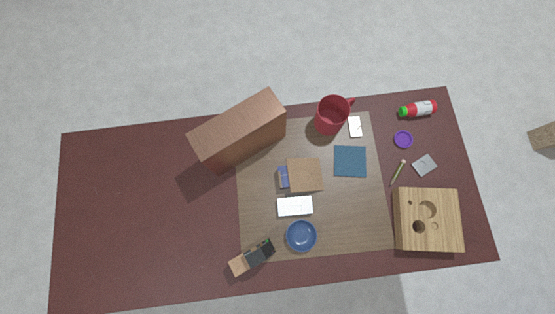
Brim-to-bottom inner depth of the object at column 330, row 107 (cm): 9.8
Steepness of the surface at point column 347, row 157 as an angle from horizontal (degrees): 0
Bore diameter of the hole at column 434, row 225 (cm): 2.1
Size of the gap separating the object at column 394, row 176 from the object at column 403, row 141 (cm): 3.7
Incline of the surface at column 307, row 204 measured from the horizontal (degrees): 0
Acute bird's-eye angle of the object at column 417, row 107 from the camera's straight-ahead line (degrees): 84
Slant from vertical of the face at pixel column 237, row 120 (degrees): 90
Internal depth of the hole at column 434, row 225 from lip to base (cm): 0.6
